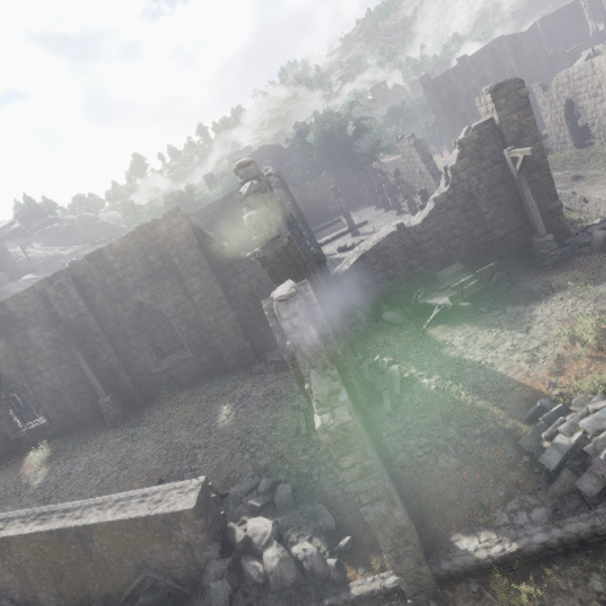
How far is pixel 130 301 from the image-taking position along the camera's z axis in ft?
58.9

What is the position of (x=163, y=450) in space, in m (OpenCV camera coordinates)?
(-4.74, 4.88, 14.55)

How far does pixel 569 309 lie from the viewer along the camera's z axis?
13.0 meters

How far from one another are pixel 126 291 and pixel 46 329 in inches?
160

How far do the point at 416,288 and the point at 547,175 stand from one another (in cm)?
683

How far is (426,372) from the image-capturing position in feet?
42.2

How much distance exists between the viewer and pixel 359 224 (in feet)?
106

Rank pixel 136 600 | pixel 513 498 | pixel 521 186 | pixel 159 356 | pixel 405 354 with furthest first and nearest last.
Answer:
pixel 159 356 → pixel 521 186 → pixel 405 354 → pixel 136 600 → pixel 513 498

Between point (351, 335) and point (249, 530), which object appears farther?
point (351, 335)

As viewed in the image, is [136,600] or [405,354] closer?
[136,600]

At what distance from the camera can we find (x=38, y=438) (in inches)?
768

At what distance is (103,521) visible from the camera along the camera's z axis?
30.1ft

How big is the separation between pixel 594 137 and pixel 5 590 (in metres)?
38.3

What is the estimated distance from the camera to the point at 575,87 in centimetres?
2880

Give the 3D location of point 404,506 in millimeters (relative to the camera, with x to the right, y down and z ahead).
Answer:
(1924, 3877, 8708)

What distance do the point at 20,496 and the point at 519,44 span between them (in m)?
62.2

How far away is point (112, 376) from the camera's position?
18.7m

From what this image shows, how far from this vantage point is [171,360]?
62.3ft

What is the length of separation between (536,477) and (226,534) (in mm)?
6649

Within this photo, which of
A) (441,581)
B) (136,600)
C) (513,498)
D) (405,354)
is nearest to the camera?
(441,581)

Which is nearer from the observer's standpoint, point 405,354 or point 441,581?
point 441,581

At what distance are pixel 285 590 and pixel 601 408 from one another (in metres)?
7.40

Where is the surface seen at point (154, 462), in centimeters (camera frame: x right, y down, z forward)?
(-489, 511, 1411)
